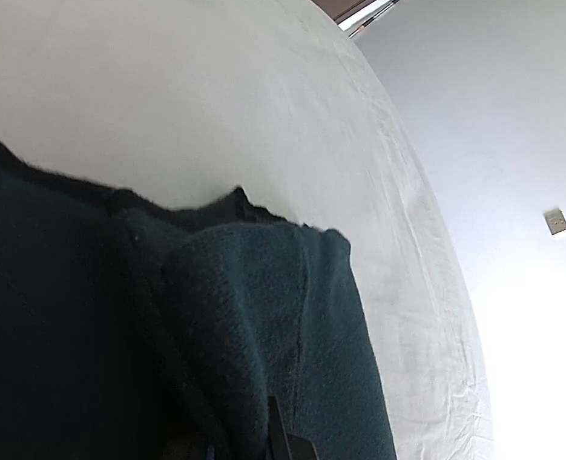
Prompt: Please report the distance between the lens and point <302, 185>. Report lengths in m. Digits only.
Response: 0.360

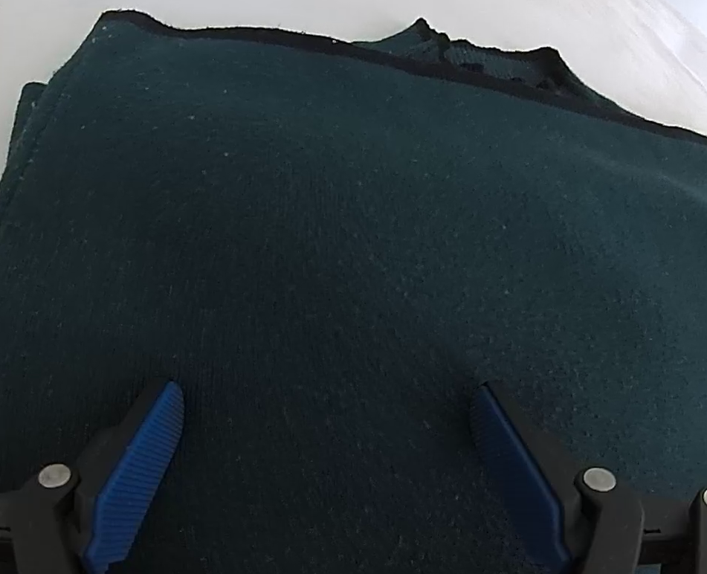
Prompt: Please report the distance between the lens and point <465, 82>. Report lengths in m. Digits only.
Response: 0.198

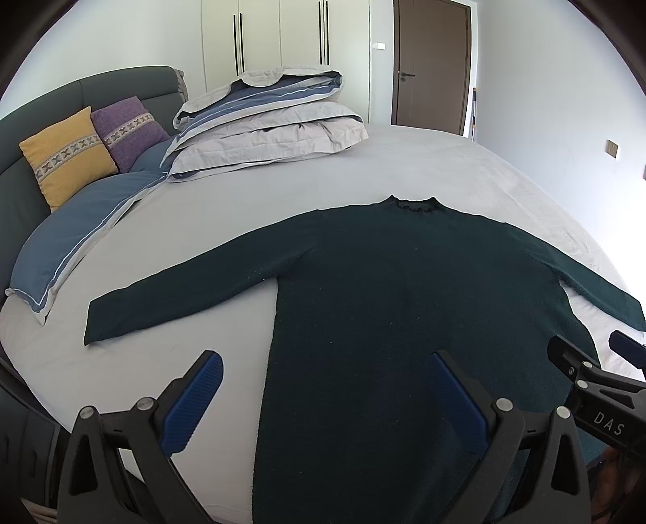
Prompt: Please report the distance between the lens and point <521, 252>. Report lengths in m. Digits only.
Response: 0.336

